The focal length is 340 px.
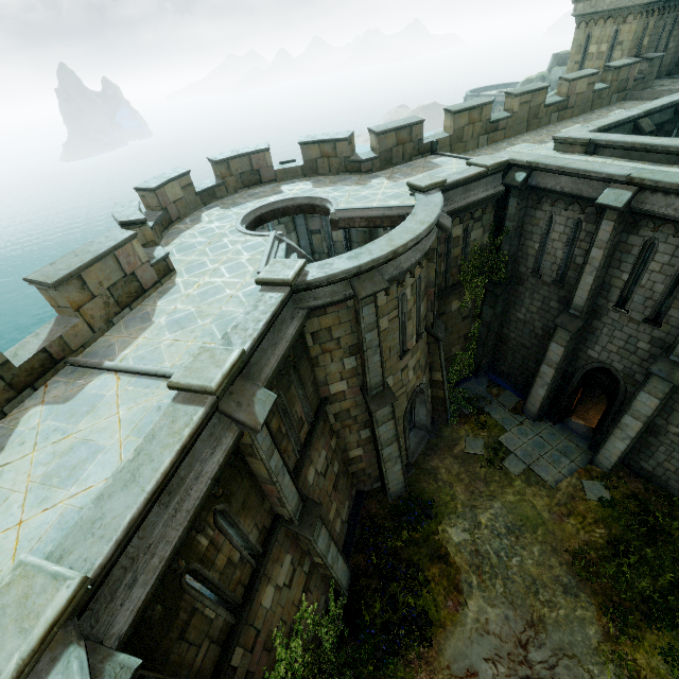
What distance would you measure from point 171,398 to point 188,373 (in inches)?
23.4

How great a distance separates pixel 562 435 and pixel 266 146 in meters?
17.9

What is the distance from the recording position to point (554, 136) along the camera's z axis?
45.3 ft

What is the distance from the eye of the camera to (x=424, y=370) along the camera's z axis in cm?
1383

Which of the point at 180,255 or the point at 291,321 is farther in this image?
the point at 180,255

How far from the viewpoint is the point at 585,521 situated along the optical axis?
40.0 ft

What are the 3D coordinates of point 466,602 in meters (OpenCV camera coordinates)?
(4.15, 8.59, 11.11)

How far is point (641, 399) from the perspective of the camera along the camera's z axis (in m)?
11.4

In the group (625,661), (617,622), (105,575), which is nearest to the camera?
(105,575)

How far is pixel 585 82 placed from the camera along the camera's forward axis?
1734 centimetres

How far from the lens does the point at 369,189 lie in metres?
12.6

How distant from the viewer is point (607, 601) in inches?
408

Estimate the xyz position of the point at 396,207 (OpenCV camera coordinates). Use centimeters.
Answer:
(179, -417, 1073)

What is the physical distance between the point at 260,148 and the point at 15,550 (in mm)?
14714

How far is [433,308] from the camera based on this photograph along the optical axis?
491 inches

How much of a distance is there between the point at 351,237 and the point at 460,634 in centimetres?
1557

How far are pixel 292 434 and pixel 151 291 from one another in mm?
5185

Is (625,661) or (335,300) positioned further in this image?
(625,661)

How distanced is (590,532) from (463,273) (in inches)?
412

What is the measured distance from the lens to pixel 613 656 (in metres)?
9.50

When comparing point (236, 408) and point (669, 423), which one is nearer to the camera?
point (236, 408)

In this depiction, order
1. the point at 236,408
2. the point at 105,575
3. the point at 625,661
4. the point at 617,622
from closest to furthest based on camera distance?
the point at 105,575 → the point at 236,408 → the point at 625,661 → the point at 617,622

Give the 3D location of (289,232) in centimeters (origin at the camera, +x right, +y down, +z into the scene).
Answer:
(-248, -525, 1672)
